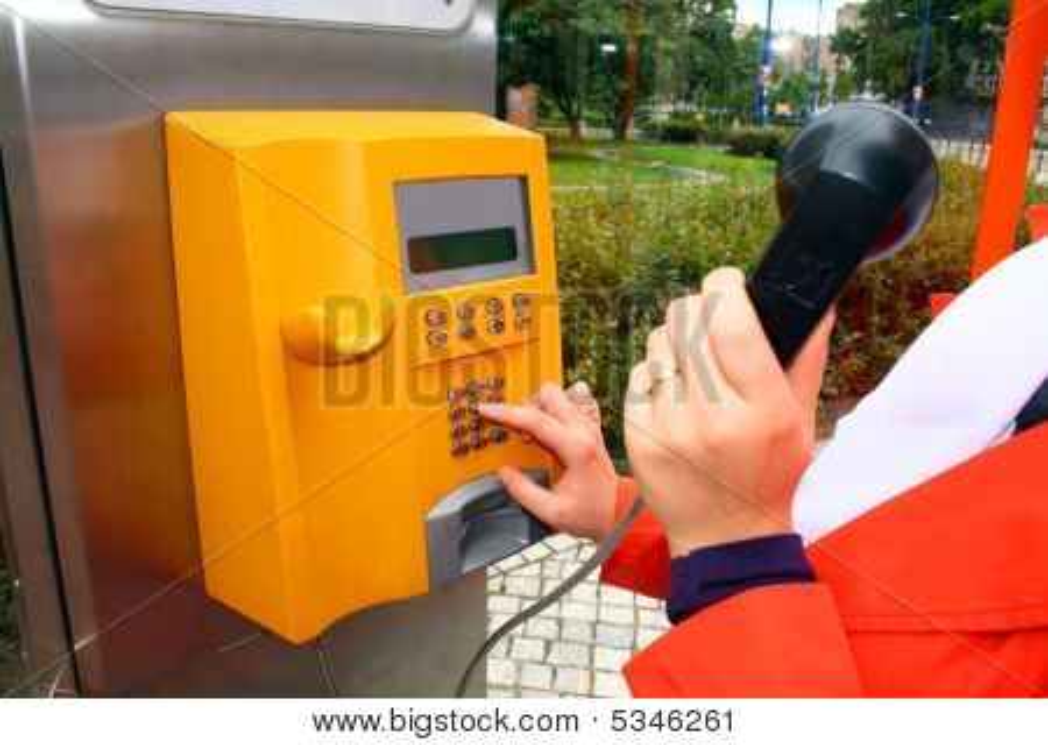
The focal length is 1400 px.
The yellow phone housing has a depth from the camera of 40.7 in.
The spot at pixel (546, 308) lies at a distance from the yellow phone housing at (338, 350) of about 10.1 in.
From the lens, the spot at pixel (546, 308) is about 48.6 in away.
